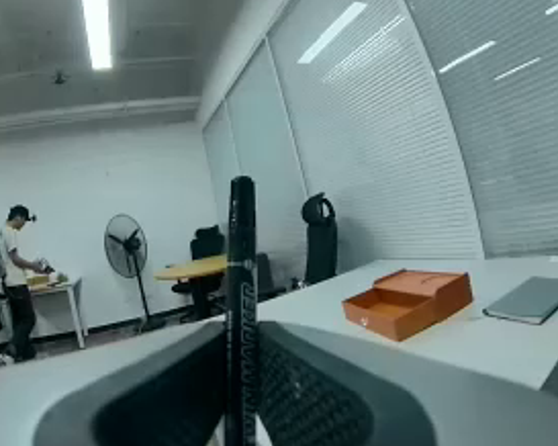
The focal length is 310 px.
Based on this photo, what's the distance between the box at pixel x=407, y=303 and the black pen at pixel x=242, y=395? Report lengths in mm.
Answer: 840 mm
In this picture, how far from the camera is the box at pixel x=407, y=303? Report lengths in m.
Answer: 0.84 m
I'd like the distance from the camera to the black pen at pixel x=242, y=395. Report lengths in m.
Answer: 0.11 m
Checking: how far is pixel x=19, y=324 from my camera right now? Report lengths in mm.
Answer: 2596 mm
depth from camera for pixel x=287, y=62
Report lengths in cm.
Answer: 189 cm
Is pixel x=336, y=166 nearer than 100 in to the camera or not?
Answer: yes
